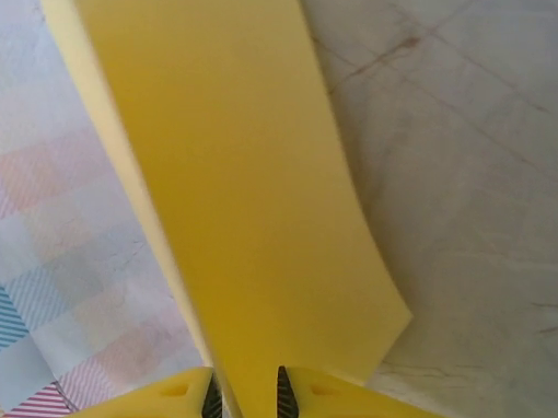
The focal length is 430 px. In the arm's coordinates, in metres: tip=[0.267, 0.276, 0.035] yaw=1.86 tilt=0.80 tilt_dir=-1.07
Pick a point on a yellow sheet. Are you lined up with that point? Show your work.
Yellow sheet: at (219, 130)
Going straight down, the gripper lands at: (257, 380)
Error right in the picture ≈ -0.018 m
Error up in the picture ≈ 0.050 m
Picture right, in the arm's axes = (cos(yaw), sin(yaw)) = (cos(1.86), sin(1.86)) = (-0.285, 0.958)
Picture up, in the arm's axes = (-sin(yaw), cos(yaw)) = (-0.958, -0.285)
Move = error right × picture right + error up × picture up = -0.018 × (-0.285, 0.958) + 0.050 × (-0.958, -0.285) = (-0.043, -0.031) m
New position = tip + move = (0.267, 0.276) + (-0.043, -0.031) = (0.224, 0.245) m
Length of the move = √((-0.043)² + (-0.031)²) = 0.053 m
Lined up (within 0.02 m)? 0.053 ≥ 0.02, so no
